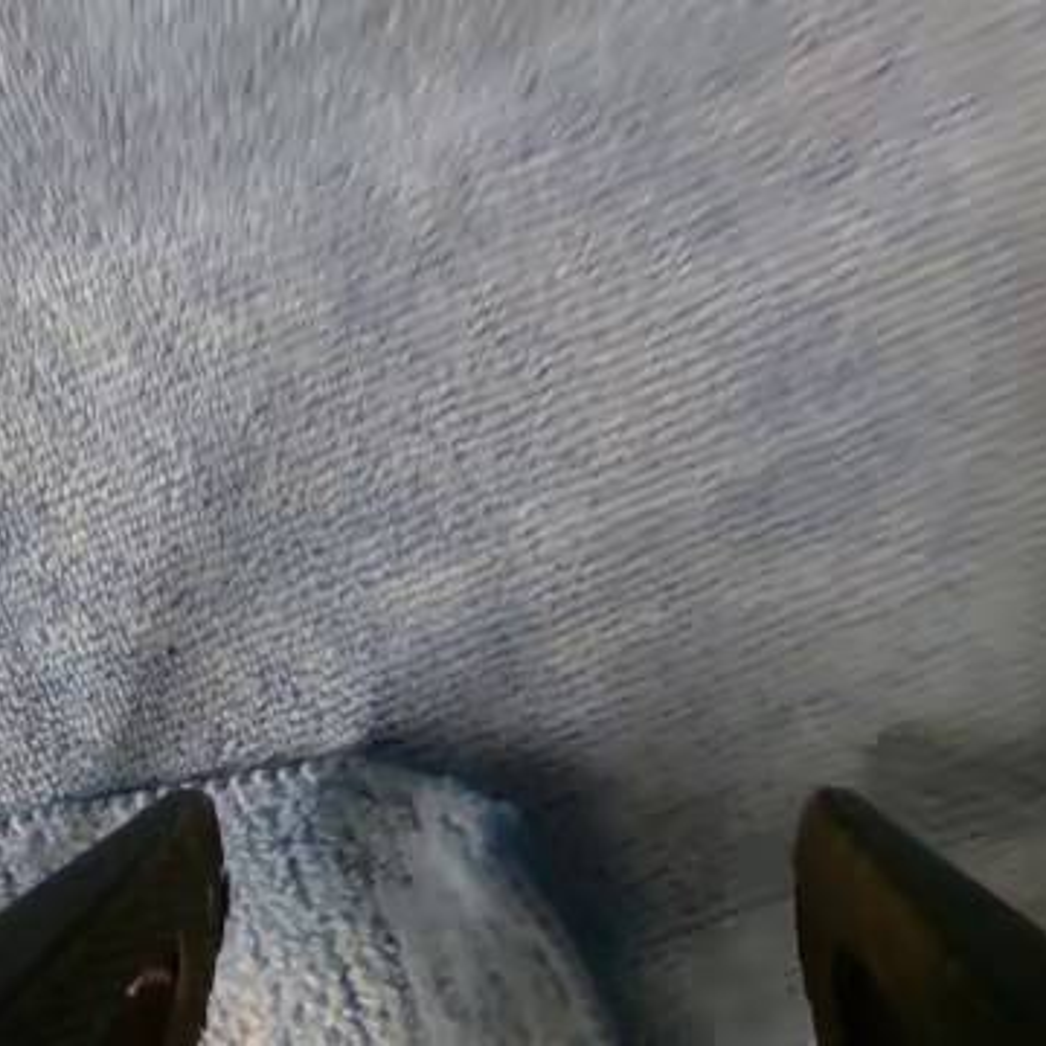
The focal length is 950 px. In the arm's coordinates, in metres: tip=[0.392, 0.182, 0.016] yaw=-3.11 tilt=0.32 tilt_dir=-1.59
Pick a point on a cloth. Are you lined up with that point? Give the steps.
Cloth: pixel (489, 387)
Spot straight below the gripper: (493, 768)
Gap right in the picture ≈ 0.000 m
Gap up in the picture ≈ 0.048 m
Picture right, in the arm's axes = (cos(yaw), sin(yaw)) = (cos(-3.11), sin(-3.11)) = (-1.000, -0.032)
Picture up, in the arm's axes = (-sin(yaw), cos(yaw)) = (0.032, -1.000)
Move = gap right × picture right + gap up × picture up = 0.000 × (-1.000, -0.032) + 0.048 × (0.032, -1.000) = (0.002, -0.048) m
New position = tip + move = (0.392, 0.182) + (0.002, -0.048) = (0.394, 0.134) m
Length of the move = √(0.002² + (-0.048)²) = 0.048 m
Lined up (within 0.02 m)? 0.048 ≥ 0.02, so no
